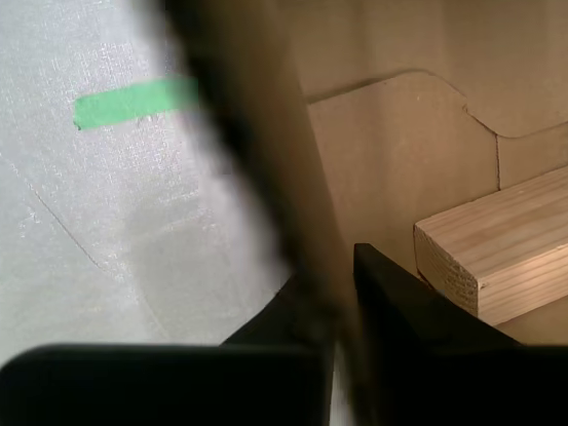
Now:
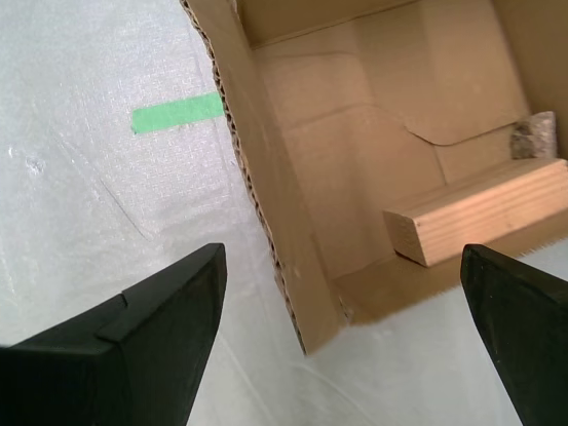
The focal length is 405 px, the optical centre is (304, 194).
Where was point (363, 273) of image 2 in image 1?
hidden
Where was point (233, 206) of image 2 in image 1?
[213, 223]
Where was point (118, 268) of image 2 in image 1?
[65, 306]
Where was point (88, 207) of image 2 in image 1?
[21, 229]
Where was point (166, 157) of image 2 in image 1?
[123, 160]
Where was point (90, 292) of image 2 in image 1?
[29, 338]
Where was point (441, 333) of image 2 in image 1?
hidden
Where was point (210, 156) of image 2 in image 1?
[180, 158]
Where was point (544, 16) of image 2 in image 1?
out of view
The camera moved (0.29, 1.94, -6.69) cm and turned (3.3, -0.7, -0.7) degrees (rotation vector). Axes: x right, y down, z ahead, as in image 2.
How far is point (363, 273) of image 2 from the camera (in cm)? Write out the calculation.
Match in image 1: hidden, so can't triangulate
Depth by eye ≈ 28.9 cm
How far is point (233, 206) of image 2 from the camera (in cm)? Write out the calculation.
Match in image 1: (213, 223)
Lens distortion: small
Corrected for the turn = (213, 223) rotated by (-3.3, 0.7, 0.7) degrees = (217, 245)
Disparity in y = 245 - 206 = 39 px
Pixels from centre = 245 - 194 = 51 px
Depth = (focal length · move down - pixels from centre · move ahead) / disparity = (405 · 1.94 - 51 · (-6.69)) / 39 = (785.7 - (-341.19)) / 39 = 1126.89 / 39 = 28.9 cm
